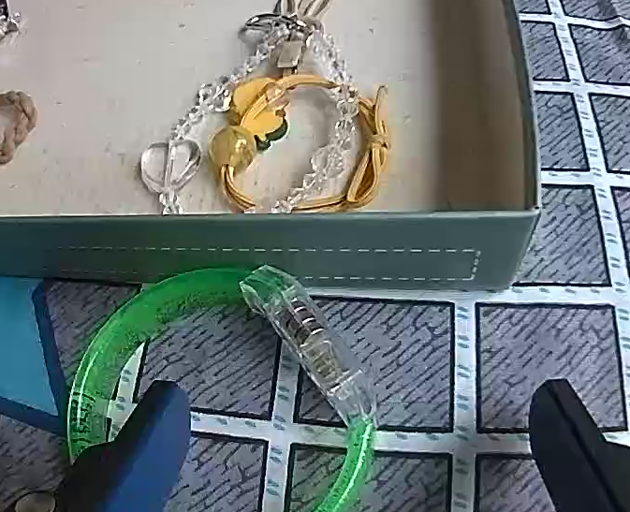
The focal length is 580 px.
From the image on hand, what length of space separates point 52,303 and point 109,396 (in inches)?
1.51

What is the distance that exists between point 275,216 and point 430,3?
0.134m

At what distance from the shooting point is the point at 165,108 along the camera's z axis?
192 millimetres

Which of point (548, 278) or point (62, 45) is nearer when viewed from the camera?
point (548, 278)

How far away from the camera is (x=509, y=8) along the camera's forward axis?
0.507ft

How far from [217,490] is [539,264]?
0.334ft

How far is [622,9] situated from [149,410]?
22.2 centimetres

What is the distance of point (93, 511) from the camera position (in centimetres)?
7.4

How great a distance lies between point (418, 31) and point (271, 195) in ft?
0.287

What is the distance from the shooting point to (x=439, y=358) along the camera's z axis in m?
0.139

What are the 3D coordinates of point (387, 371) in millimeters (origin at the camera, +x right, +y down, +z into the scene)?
(17, 28, 139)

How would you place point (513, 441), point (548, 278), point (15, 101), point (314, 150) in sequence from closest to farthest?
point (513, 441) → point (548, 278) → point (314, 150) → point (15, 101)

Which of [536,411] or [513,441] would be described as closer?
[536,411]

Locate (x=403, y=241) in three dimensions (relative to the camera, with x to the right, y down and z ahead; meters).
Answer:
(0.019, -0.003, 0.125)

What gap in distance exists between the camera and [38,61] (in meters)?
0.220

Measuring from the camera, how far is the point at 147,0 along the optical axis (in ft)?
0.753

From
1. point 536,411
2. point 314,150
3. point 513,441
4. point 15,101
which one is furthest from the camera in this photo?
point 15,101

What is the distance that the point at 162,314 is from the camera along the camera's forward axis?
0.147m

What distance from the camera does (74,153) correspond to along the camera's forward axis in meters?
0.188

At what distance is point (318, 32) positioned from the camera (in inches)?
7.25

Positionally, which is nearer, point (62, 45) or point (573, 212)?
point (573, 212)

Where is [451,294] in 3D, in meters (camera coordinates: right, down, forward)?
(0.035, 0.010, 0.147)

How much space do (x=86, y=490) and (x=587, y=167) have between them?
0.158m
